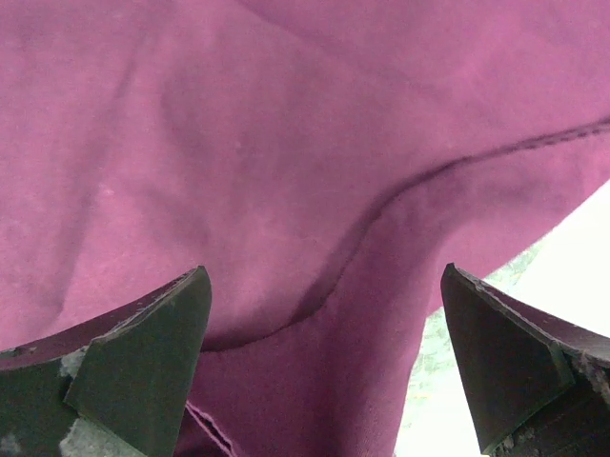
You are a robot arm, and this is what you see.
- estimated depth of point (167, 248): 0.166 metres
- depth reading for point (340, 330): 0.203 metres
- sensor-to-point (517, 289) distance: 0.275 metres
